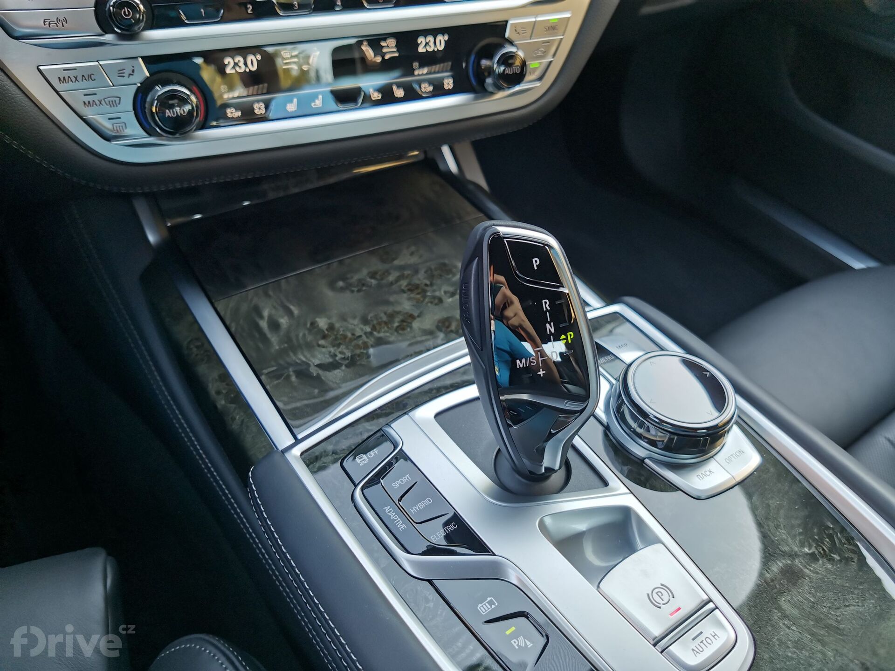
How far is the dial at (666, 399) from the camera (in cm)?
31.7
